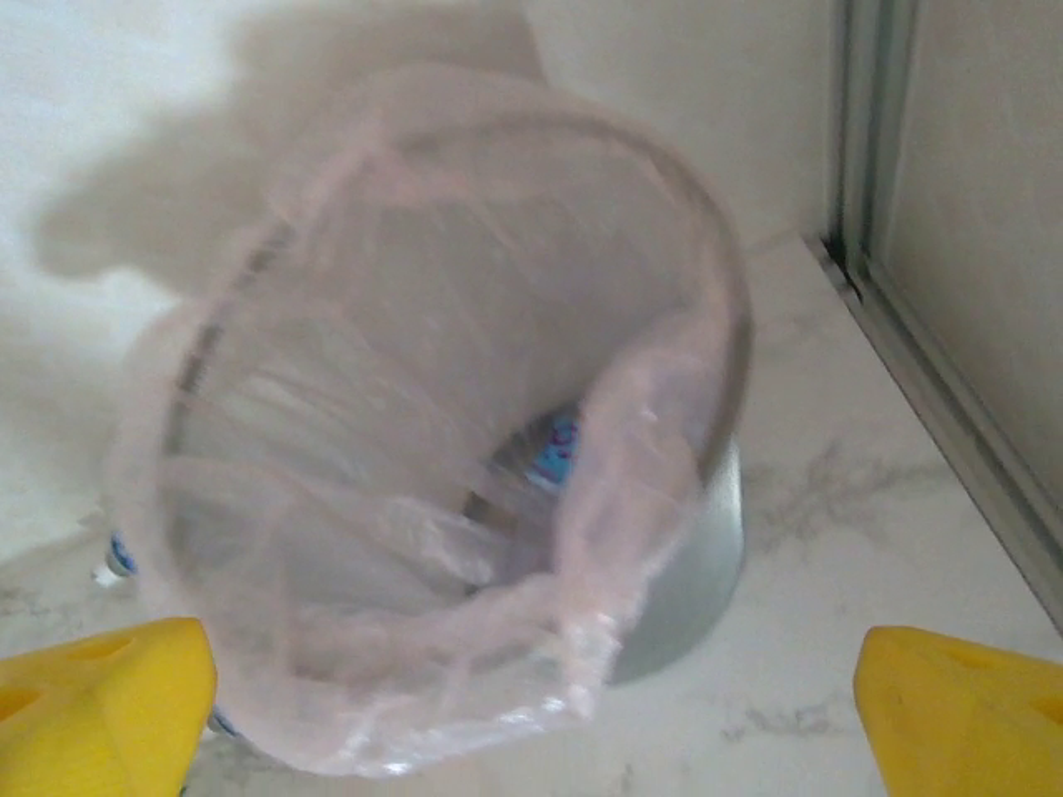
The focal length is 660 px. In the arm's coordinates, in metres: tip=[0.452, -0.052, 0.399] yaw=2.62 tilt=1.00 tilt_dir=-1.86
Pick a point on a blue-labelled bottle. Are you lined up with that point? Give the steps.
Blue-labelled bottle: pixel (557, 450)
Where the gripper would land if it went straight down: (747, 758)
Error right in the image ≈ -0.104 m
Error up in the image ≈ 0.205 m
Image right, in the arm's axes = (cos(yaw), sin(yaw)) = (cos(2.62), sin(2.62)) = (-0.867, 0.498)
Image up, in the arm's axes = (-sin(yaw), cos(yaw)) = (-0.498, -0.867)
Move = error right × image right + error up × image up = -0.104 × (-0.867, 0.498) + 0.205 × (-0.498, -0.867) = (-0.012, -0.230) m
New position = tip + move = (0.452, -0.052) + (-0.012, -0.230) = (0.440, -0.282) m
Distance to move = √((-0.012)² + (-0.230)²) = 0.230 m
Lined up (within 0.02 m)? 0.230 ≥ 0.02, so no
